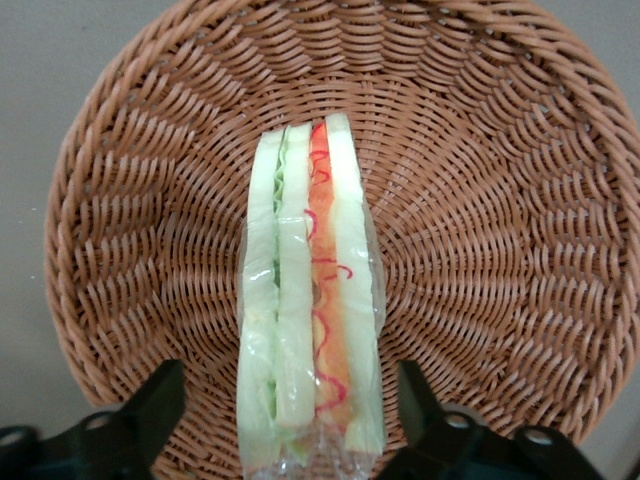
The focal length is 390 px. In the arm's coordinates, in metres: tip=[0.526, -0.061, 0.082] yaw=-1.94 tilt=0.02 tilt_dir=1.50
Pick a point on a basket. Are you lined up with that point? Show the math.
Basket: at (498, 140)
Going straight down, the gripper lands at: (294, 369)
Offset right in the picture ~ 0.108 m
Offset up in the picture ~ 0.099 m
Picture right, in the arm's axes = (cos(yaw), sin(yaw)) = (cos(-1.94), sin(-1.94)) = (-0.361, -0.933)
Picture up, in the arm's axes = (-sin(yaw), cos(yaw)) = (0.933, -0.361)
Move = offset right * picture right + offset up * picture up = 0.108 * (-0.361, -0.933) + 0.099 * (0.933, -0.361) = (0.053, -0.137) m
Target = tip + move = (0.526, -0.061) + (0.053, -0.137) = (0.579, -0.198) m
Length of the move = sqrt(0.053**2 + (-0.137)**2) = 0.147 m
Lined up (within 0.02 m)? 0.147 >= 0.02, so no
